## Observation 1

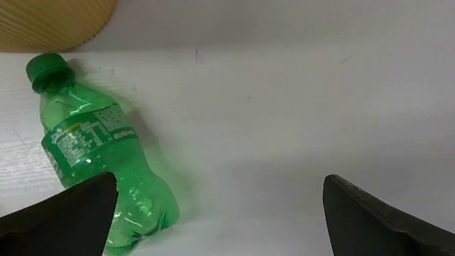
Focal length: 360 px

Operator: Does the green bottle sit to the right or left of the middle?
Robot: left
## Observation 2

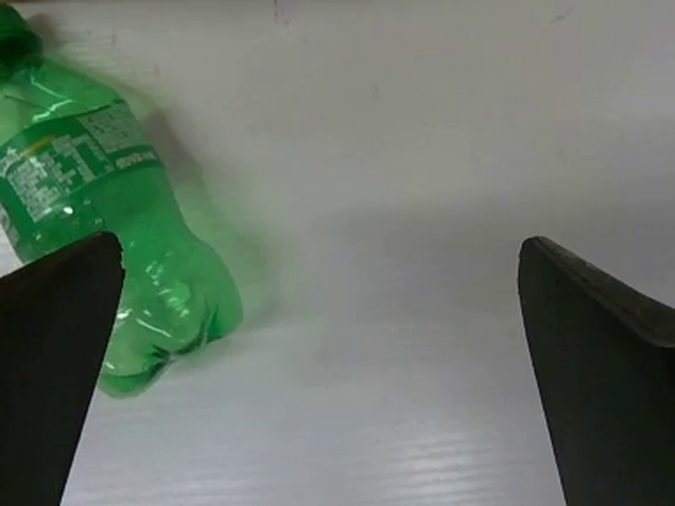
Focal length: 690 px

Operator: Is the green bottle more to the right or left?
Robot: left
